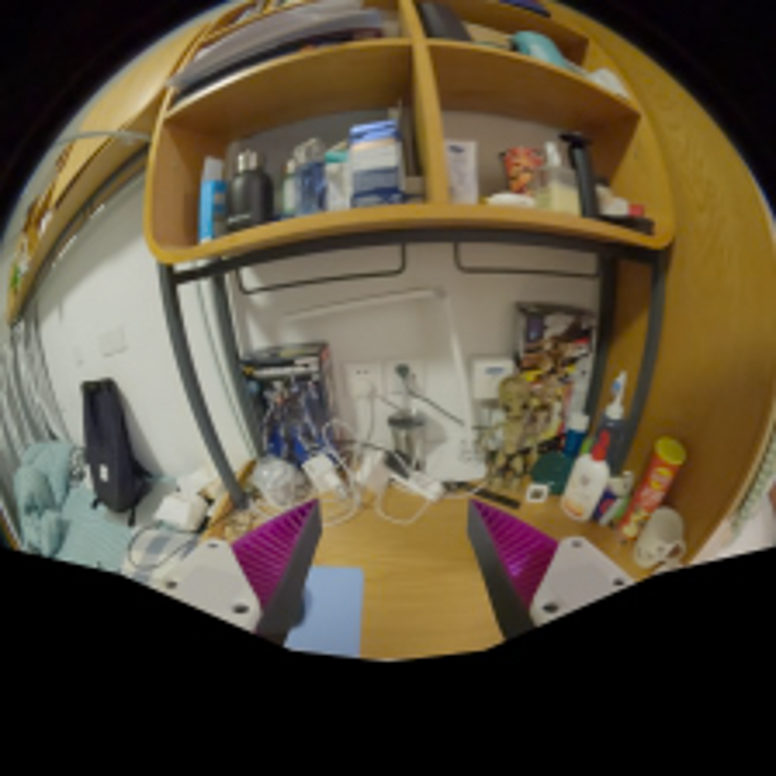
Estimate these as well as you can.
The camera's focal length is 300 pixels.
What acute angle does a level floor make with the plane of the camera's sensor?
64 deg
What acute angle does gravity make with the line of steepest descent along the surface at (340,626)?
89 deg
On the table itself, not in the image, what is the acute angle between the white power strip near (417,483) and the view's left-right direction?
40 deg
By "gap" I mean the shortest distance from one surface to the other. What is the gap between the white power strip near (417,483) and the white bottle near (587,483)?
25 cm
